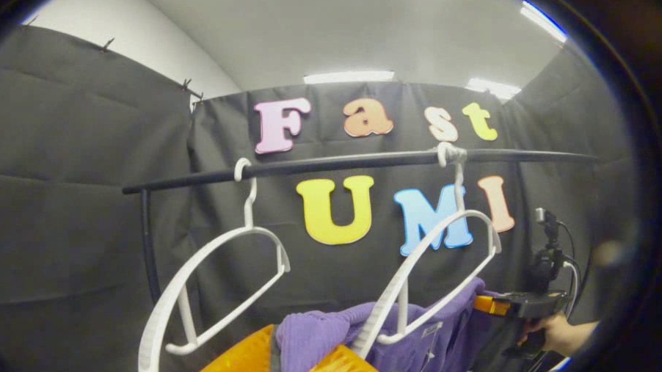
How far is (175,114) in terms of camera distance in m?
1.006

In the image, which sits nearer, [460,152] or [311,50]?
[460,152]

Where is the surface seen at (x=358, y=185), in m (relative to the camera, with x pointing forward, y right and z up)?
(0.934, 0.111, 0.004)

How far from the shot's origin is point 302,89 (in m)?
1.168

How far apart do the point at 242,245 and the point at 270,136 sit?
23.42 inches

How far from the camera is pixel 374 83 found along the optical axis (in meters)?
1.160

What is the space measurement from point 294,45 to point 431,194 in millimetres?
2532

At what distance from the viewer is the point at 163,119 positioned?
2.981ft

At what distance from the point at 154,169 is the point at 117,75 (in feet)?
1.873

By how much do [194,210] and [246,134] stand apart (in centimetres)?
49.0

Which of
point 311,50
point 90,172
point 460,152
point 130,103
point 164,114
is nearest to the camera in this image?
point 460,152

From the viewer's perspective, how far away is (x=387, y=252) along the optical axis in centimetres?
85.3

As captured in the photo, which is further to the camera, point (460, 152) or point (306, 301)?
point (306, 301)

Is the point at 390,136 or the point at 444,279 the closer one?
the point at 444,279

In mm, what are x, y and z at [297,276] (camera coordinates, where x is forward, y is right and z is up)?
(832, -117, -396)

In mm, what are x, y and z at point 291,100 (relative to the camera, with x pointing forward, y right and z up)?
(1142, -188, 512)

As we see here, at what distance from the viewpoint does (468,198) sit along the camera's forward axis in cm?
86.5

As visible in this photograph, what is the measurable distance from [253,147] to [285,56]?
2217mm

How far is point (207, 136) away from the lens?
108.2 cm

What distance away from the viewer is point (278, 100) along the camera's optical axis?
45.15 inches

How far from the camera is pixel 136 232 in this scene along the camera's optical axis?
627mm

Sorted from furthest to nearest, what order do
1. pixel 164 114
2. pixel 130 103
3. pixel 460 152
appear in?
pixel 164 114, pixel 130 103, pixel 460 152

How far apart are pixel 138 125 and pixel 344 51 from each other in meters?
2.508
